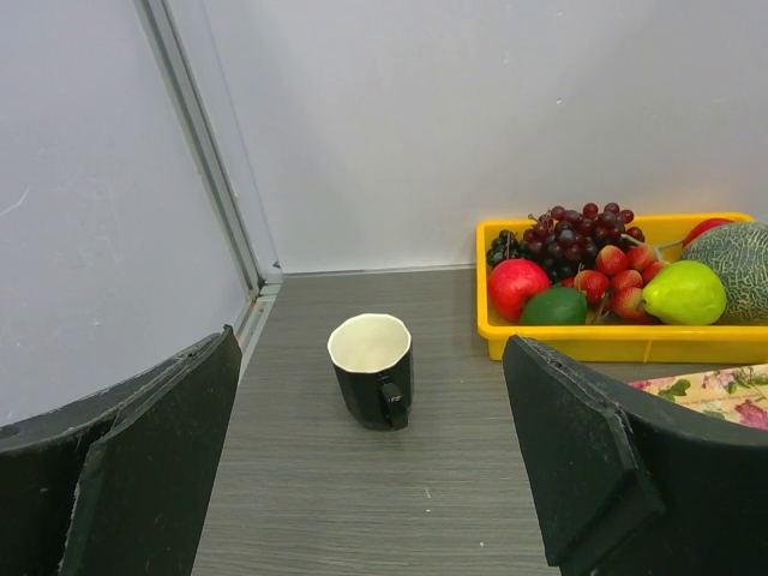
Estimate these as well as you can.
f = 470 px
From the fingertips, the distance to the black cup at pixel (x=369, y=348) comes to 36 cm.
